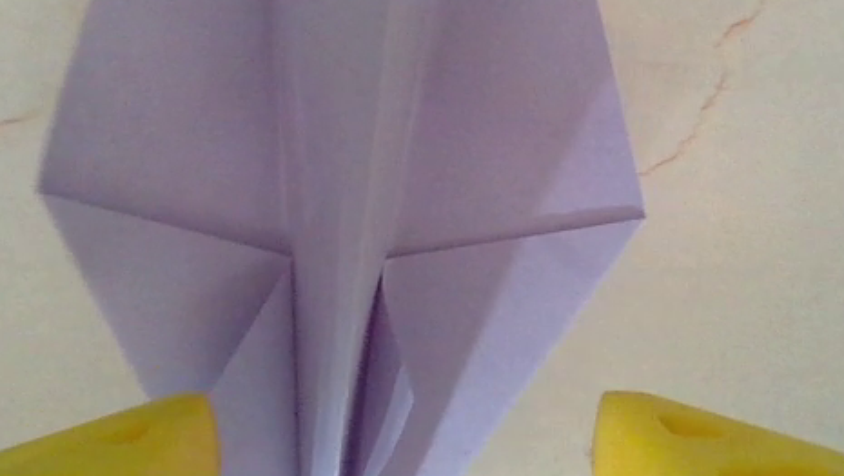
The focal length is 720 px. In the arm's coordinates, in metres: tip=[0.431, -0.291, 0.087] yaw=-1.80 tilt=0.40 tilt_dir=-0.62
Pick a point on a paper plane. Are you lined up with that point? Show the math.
Paper plane: pixel (358, 93)
Going straight down, the gripper lands at: (367, 327)
Error right in the image ≈ 0.000 m
Error up in the image ≈ 0.045 m
Image right, in the arm's axes = (cos(yaw), sin(yaw)) = (cos(-1.80), sin(-1.80)) = (-0.227, -0.974)
Image up, in the arm's axes = (-sin(yaw), cos(yaw)) = (0.974, -0.227)
Move = error right * image right + error up * image up = 0.000 * (-0.227, -0.974) + 0.045 * (0.974, -0.227) = (0.044, -0.010) m
Goal = tip + move = (0.431, -0.291) + (0.044, -0.010) = (0.475, -0.301) m
Distance to move = sqrt(0.044^2 + (-0.010)^2) = 0.045 m
Lined up (within 0.02 m)? 0.045 >= 0.02, so no
